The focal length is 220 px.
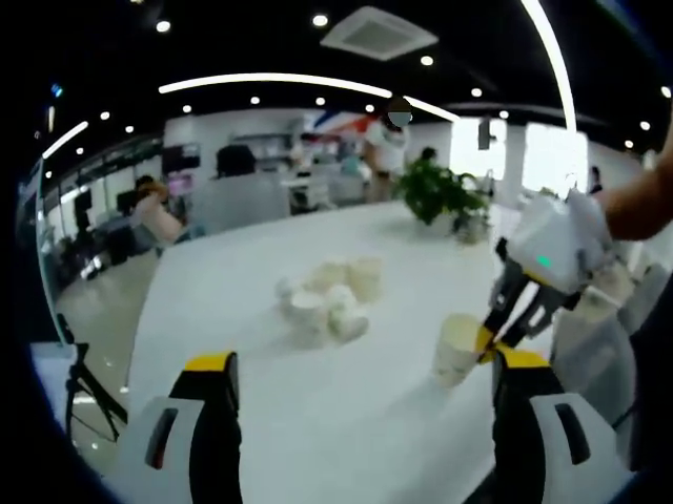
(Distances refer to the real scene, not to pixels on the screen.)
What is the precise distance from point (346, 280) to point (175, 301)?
462mm

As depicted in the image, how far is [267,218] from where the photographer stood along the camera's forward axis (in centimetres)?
108.9

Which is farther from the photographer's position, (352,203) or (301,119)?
(301,119)

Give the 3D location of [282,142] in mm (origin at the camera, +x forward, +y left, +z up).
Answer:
(4388, 1748, 2631)

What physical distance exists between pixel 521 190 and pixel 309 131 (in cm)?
525.2

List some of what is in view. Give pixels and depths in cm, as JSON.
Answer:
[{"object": "counter", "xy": [315, 421], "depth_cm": 23.2}, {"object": "held cup", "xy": [460, 347], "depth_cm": 21.5}]

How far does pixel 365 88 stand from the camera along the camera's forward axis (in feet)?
11.108

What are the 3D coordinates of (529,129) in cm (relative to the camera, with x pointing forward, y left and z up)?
(344.2, -396.6, 300.5)

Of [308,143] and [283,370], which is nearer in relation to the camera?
[283,370]

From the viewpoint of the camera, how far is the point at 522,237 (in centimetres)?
13.1

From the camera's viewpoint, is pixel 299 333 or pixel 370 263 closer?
pixel 299 333

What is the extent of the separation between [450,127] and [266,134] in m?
4.654

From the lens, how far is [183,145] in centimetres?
186.2

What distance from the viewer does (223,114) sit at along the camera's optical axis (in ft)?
11.076

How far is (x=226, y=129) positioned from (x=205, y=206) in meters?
4.191

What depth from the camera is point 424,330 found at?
40.0 centimetres

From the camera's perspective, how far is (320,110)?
4591 millimetres

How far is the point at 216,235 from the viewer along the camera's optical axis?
905 millimetres
